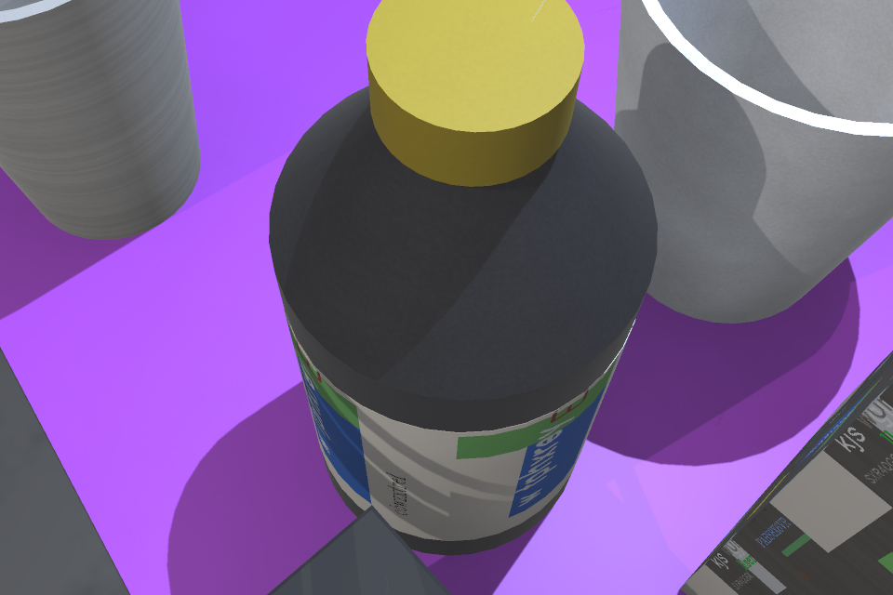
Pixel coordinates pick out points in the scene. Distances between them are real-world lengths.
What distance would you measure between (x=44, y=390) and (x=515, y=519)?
5.20 inches

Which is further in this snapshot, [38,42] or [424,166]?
[38,42]

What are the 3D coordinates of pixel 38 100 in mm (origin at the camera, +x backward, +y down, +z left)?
(-235, -44, 91)

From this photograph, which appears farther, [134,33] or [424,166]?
[134,33]

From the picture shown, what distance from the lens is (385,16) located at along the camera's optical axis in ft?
0.481

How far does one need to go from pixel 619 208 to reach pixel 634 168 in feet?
0.055

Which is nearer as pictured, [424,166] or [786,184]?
[424,166]

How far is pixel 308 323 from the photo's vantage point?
175 mm

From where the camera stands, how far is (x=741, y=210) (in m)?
0.233

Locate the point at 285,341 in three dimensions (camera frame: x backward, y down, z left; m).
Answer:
(-0.291, 0.012, 0.045)

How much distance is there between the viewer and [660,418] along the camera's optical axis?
0.283 metres

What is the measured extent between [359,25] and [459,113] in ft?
0.707

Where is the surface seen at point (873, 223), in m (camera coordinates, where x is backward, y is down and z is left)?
(-0.239, -0.017, -0.097)

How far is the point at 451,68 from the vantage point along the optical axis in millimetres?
143

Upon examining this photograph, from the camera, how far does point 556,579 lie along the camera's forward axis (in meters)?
0.263

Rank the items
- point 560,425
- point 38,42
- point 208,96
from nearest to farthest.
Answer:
point 560,425
point 38,42
point 208,96

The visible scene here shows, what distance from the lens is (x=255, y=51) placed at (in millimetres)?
337

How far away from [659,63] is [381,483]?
104mm

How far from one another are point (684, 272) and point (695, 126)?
65 millimetres

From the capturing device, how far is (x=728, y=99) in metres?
0.201

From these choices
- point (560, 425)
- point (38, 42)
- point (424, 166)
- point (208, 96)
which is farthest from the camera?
point (208, 96)

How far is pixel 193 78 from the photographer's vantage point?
1.088ft

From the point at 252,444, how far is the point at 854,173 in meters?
0.161
